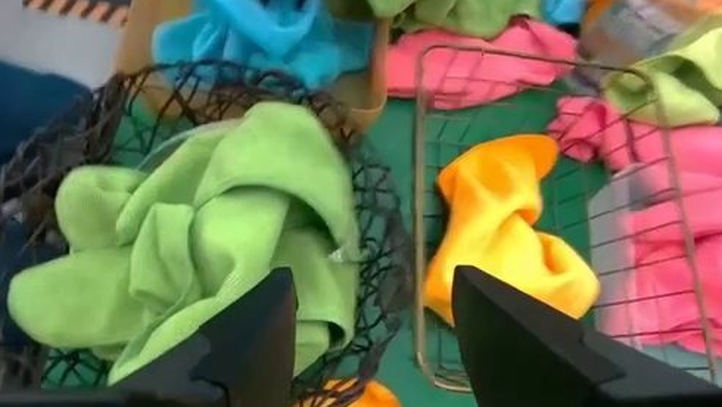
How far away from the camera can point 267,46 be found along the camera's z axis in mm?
429

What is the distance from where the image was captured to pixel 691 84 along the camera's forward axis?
20.46 inches

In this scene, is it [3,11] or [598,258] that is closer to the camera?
[598,258]

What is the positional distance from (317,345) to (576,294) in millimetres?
238

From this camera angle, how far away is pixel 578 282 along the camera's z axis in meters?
0.426

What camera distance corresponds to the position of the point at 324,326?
32.9 cm

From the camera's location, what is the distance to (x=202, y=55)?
0.453 m

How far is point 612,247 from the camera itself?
49.7 centimetres

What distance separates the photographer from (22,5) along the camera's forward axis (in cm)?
141.3

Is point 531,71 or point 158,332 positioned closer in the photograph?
point 158,332

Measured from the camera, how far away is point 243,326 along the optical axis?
2.95 inches

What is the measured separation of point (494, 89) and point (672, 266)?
251 millimetres

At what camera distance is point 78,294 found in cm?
31.3

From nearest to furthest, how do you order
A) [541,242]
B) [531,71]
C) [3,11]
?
[541,242]
[531,71]
[3,11]

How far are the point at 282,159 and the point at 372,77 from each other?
0.226 meters

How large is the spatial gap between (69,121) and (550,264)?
43.0 cm

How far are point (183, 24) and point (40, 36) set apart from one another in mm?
1251

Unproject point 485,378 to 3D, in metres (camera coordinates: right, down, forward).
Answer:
(0.023, 0.033, 0.090)

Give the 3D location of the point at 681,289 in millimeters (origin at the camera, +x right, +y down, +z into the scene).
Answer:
(307, 83, 478)

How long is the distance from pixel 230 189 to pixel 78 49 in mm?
1383

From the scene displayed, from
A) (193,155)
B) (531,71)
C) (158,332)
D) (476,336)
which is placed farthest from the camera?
(531,71)

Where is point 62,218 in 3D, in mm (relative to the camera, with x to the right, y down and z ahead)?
(-210, 11, 319)

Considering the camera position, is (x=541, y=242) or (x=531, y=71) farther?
(x=531, y=71)
